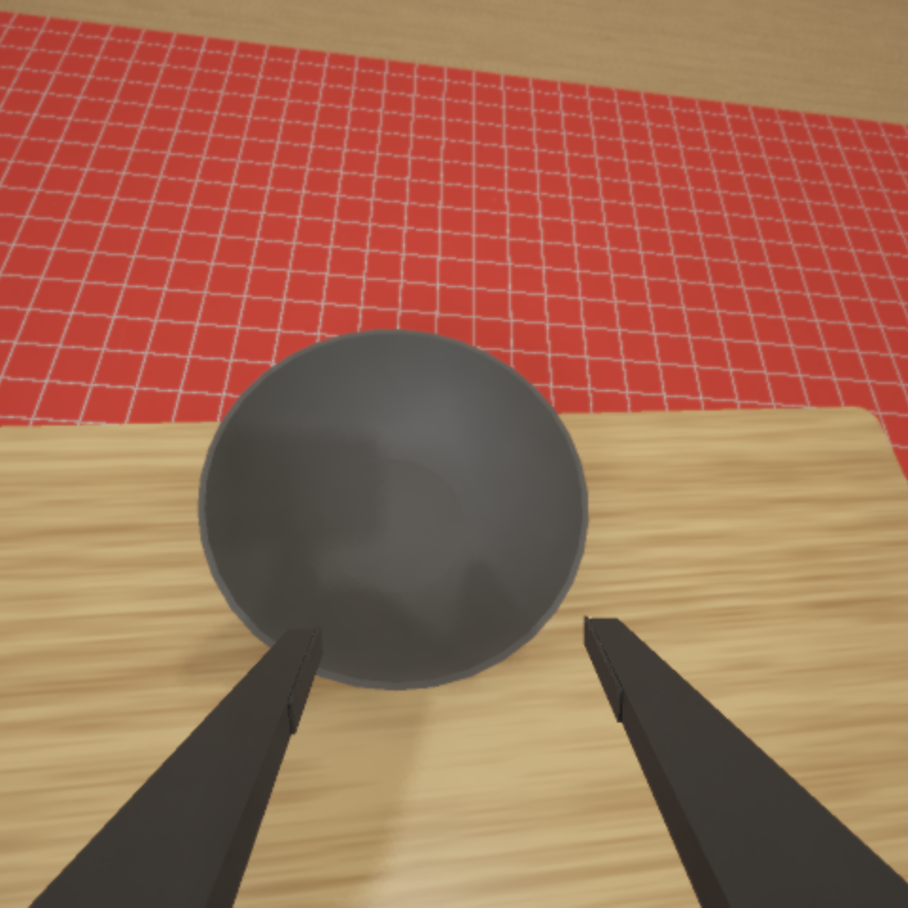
**Which is closer to the gripper's fingertips, the surface at (72, 770) or the bowl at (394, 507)?
A) the bowl
B) the surface at (72, 770)**
A

**What's the left-right separation from the fingertips to the surface at (513, 772)?
A) 3.0 centimeters right
B) 3.0 centimeters left**
A

**How far is the surface at (513, 772) in front of your fingers, counting only the direction they point?
A) 9.7 centimeters
B) 3.3 centimeters
C) 5.7 centimeters
D) 16.4 centimeters**
A

**How far is the surface at (513, 772) from the tool's pointing line, up or down, in the wrist camera image?
A) 12.5 centimeters up
B) 12.5 centimeters down**
B

